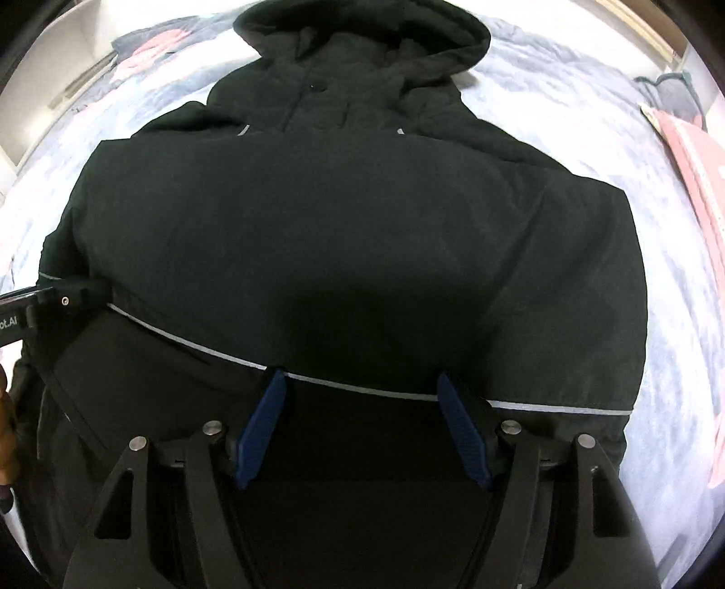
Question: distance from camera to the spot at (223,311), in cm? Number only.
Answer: 13.1

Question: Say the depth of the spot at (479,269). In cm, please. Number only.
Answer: 12.7

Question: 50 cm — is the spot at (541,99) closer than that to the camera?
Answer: Yep

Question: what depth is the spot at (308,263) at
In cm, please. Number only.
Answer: 13.0

